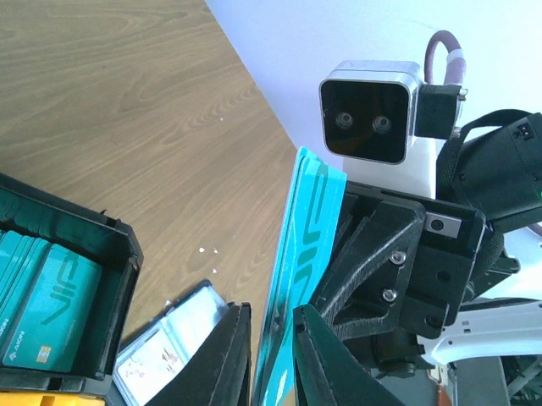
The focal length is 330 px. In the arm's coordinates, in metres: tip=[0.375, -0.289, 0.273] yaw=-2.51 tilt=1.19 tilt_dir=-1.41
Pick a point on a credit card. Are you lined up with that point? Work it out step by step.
Credit card: pixel (46, 338)
Where the gripper would land if lowered straight down: (272, 325)
Gap right in the picture ≈ 0.009 m (measured in the arm's xy plane; from this camera angle, the point appears left of the landing spot)
Gap up in the picture ≈ 0.021 m (measured in the arm's xy plane; from this camera angle, the point appears below the landing spot)
Picture right, in the arm's axes = (cos(yaw), sin(yaw)) = (cos(-2.51), sin(-2.51)) = (-0.807, -0.590)
Picture up, in the arm's axes = (-sin(yaw), cos(yaw)) = (0.590, -0.807)
Move = gap right × picture right + gap up × picture up = 0.009 × (-0.807, -0.590) + 0.021 × (0.590, -0.807) = (0.005, -0.022) m
Goal = tip + move = (0.375, -0.289) + (0.005, -0.022) = (0.380, -0.311) m
Length of the move = √(0.005² + (-0.022)²) = 0.023 m
Lined up (within 0.02 m)? 0.023 ≥ 0.02, so no
